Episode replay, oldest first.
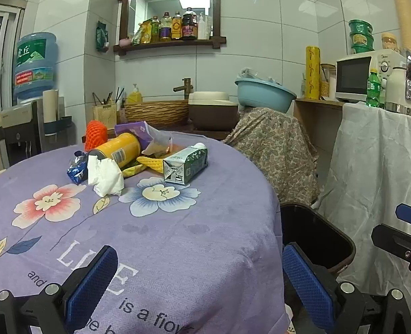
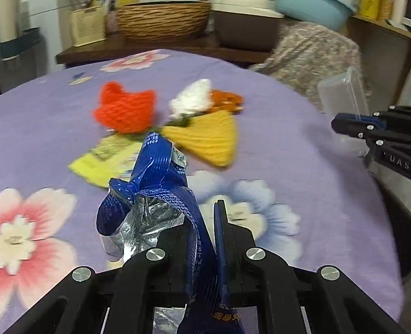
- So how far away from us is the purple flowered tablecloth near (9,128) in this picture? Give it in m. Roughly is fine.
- 0.30 metres.
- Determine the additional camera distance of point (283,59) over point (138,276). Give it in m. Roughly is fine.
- 0.64 metres.
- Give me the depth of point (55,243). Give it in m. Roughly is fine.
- 0.18 metres.
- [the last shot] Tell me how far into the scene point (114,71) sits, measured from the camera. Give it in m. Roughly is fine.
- 0.44 metres.
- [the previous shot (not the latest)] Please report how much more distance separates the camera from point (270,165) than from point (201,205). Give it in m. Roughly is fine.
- 0.67 metres.
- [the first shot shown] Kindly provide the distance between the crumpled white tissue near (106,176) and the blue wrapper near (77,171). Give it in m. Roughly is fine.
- 0.11 metres.
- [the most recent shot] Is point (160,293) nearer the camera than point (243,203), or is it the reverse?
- Point (160,293).
